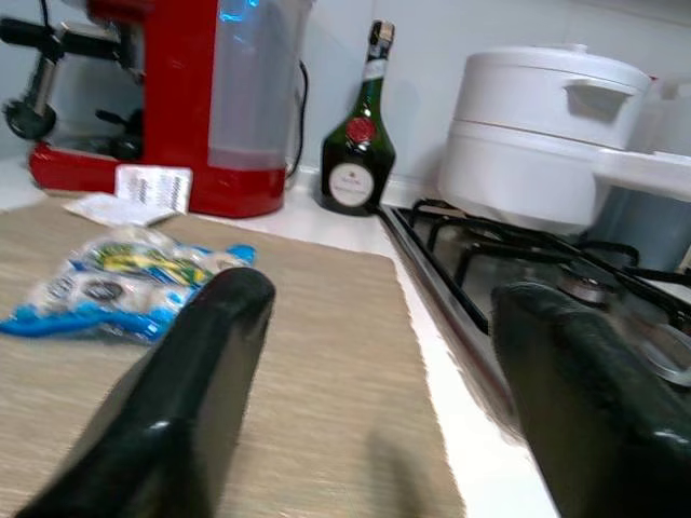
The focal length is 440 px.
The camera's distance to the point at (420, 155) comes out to 68.3 centimeters.
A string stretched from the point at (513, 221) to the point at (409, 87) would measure 29.0 centimeters.
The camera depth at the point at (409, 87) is 65.0 centimeters.
